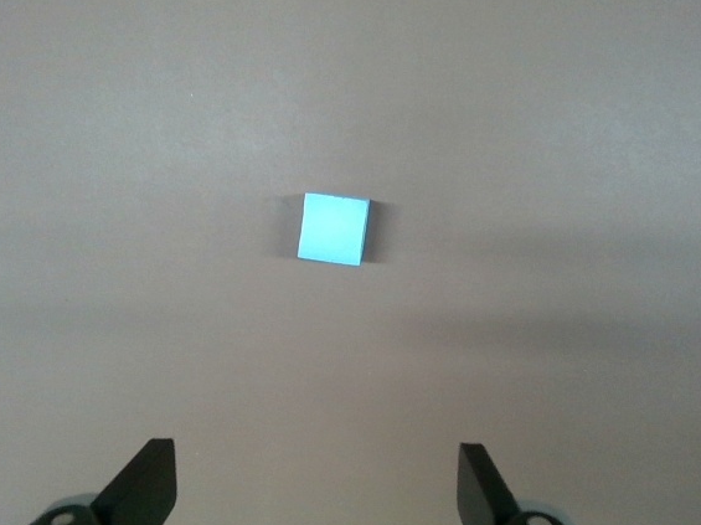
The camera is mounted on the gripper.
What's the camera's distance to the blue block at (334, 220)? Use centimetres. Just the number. 44.4
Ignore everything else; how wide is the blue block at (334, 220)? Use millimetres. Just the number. 58
